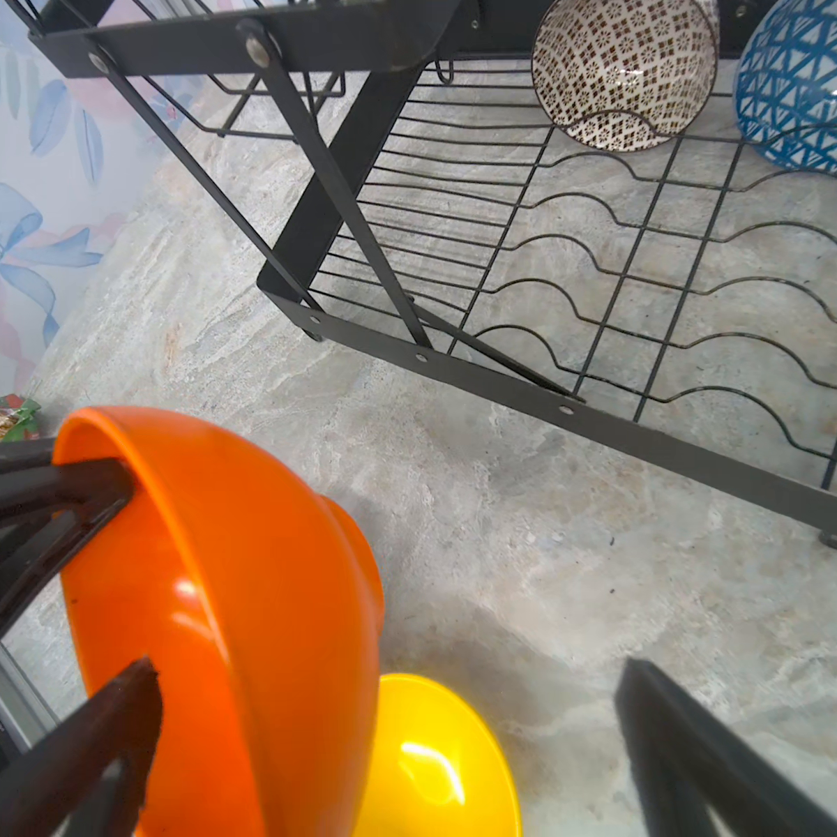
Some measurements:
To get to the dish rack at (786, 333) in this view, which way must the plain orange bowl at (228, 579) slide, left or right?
right
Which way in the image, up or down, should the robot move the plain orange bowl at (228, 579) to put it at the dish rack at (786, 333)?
up
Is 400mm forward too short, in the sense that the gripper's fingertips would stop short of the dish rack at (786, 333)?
no
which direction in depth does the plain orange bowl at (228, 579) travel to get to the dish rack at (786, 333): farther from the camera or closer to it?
farther
